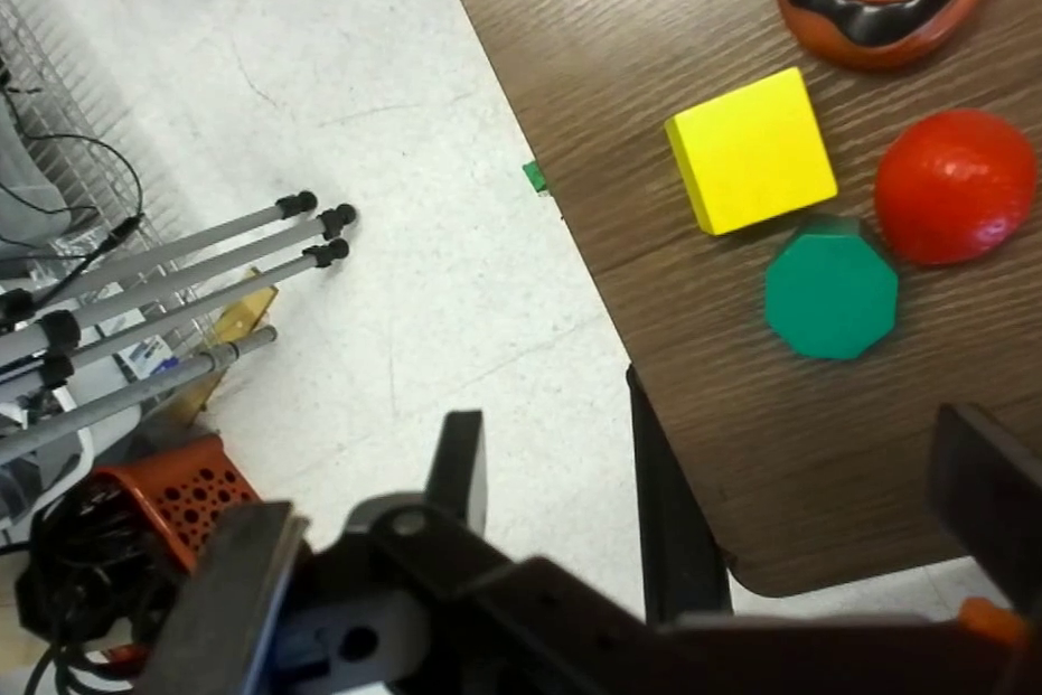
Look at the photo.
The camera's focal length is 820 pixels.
**Quick check: the yellow cube wider than 1.1 inches?
(A) No
(B) Yes**
(B) Yes

**Before I do anything, I need to know how wide the green block at (829, 285) is.
(A) 2.7 inches
(B) 5.2 inches
(C) 9.9 inches
(D) 1.4 inches**
(D) 1.4 inches

**So how far is the green block at (829, 285) from the yellow cube at (745, 140)?
(A) 7.2 inches
(B) 3.8 inches
(C) 2.0 inches**
(C) 2.0 inches

